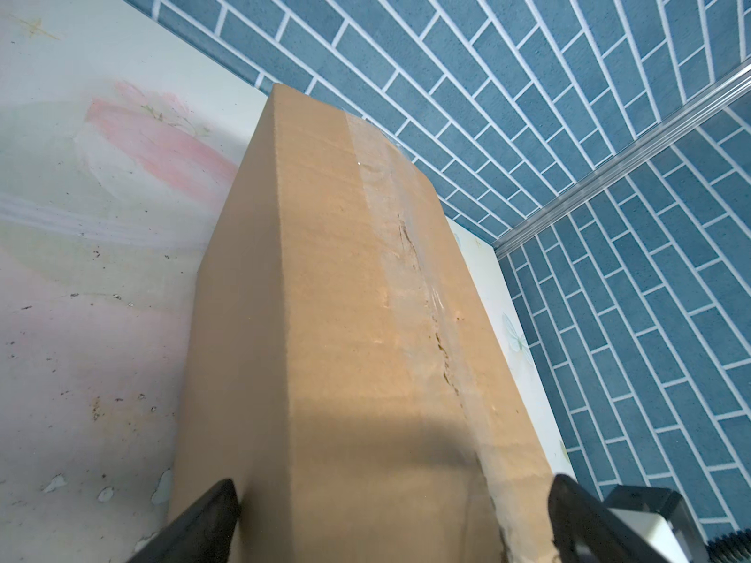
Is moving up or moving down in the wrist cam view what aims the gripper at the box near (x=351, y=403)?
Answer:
Head up to aim at the box.
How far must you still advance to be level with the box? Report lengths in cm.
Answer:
Looks like 1.0 cm.
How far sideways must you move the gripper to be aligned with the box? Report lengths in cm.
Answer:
From here, 1.1 cm left.
